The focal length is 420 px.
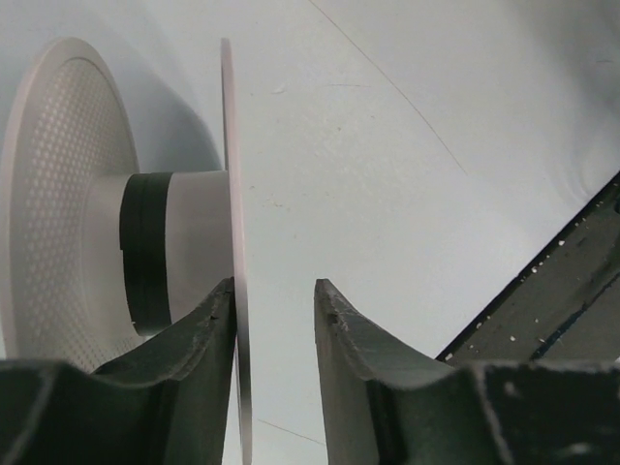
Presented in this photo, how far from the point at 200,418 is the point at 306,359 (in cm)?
27.0

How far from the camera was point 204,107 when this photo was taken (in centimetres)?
30.0

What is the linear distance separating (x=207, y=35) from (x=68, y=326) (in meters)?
0.231

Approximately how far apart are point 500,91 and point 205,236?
0.280 metres

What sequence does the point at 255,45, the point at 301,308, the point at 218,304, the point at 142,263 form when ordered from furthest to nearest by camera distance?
the point at 301,308 > the point at 255,45 > the point at 142,263 > the point at 218,304

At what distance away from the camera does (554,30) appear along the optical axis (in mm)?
344

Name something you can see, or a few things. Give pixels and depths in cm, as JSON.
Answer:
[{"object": "white spool", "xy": [61, 194], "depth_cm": 15.0}]

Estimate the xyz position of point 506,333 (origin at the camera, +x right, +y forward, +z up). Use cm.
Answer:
(16.5, 36.3, -8.6)

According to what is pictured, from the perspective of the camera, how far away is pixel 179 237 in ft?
0.579

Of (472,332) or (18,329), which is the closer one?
(18,329)

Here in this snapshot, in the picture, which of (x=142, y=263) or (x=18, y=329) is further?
(x=142, y=263)

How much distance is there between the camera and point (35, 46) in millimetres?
274

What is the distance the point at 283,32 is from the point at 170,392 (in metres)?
0.302

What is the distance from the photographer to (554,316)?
1.210ft

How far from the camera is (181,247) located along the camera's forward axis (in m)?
0.176

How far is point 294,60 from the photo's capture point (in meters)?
0.309

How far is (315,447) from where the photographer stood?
0.342 meters

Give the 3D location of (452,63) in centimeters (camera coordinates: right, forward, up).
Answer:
(11.1, 33.2, 13.2)
